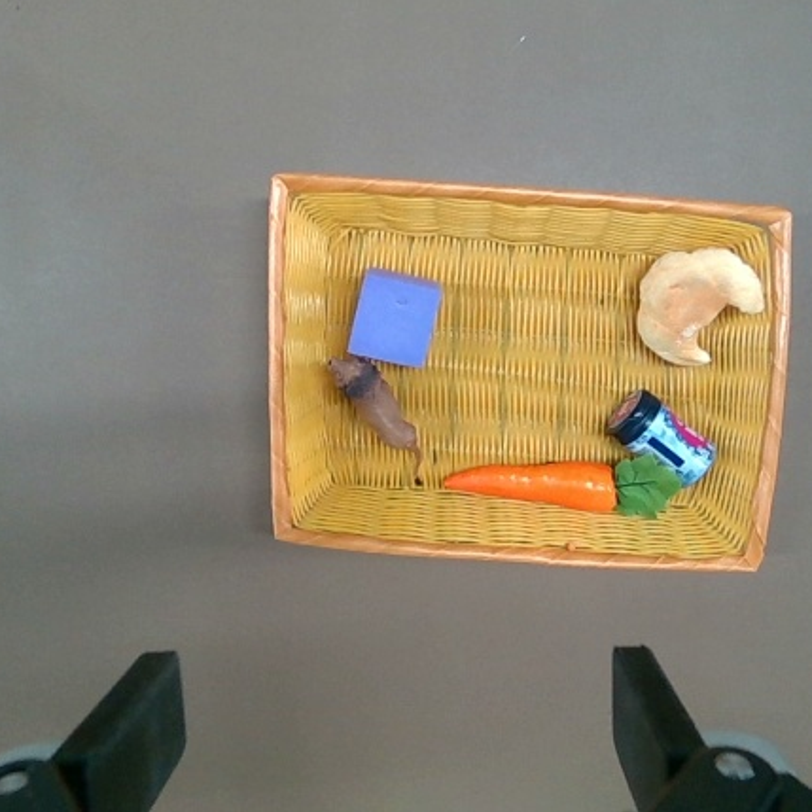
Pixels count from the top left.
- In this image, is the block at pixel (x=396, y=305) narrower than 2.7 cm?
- no
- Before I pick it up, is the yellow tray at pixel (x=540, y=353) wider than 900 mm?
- no
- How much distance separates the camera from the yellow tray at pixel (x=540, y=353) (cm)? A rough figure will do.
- It's roughly 62 cm from the lens.
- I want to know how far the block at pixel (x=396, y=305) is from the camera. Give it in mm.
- It's 553 mm away.
